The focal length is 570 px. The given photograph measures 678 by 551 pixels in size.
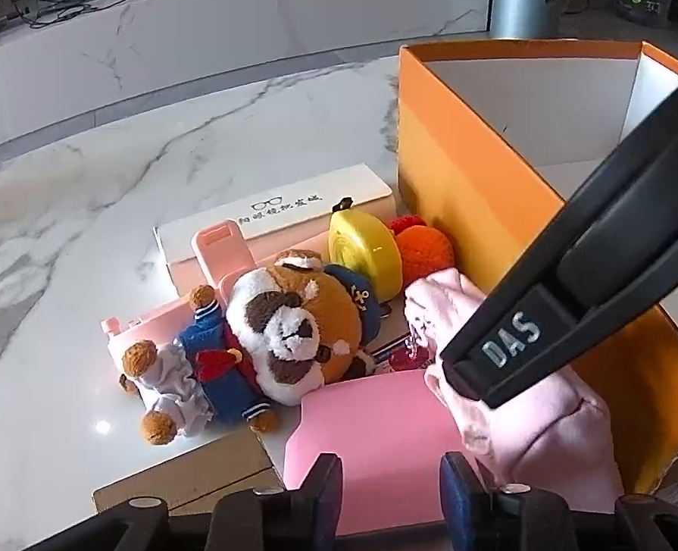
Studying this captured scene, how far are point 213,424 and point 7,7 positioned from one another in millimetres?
1864

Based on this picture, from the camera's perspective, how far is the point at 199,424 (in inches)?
10.25

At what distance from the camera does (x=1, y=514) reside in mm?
243

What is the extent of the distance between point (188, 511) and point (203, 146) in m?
0.41

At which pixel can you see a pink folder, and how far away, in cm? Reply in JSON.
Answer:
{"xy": [370, 439], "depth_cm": 22.5}

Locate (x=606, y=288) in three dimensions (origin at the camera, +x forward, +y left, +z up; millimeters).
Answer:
(95, -49, -2)

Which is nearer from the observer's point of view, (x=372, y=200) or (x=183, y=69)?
(x=372, y=200)

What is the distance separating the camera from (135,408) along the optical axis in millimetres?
292

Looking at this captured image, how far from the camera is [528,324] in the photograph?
0.363 ft

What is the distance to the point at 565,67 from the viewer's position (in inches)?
15.36

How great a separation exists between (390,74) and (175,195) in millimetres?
295

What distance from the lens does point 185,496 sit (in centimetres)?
15.6

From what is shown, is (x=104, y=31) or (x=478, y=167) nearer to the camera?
(x=478, y=167)

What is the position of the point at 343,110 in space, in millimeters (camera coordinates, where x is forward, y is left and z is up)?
(544, -2, 163)

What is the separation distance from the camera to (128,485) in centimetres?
15.9

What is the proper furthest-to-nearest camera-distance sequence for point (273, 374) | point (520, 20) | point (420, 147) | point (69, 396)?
point (520, 20), point (420, 147), point (69, 396), point (273, 374)

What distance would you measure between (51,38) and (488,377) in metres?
1.73

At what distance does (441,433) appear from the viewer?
218mm
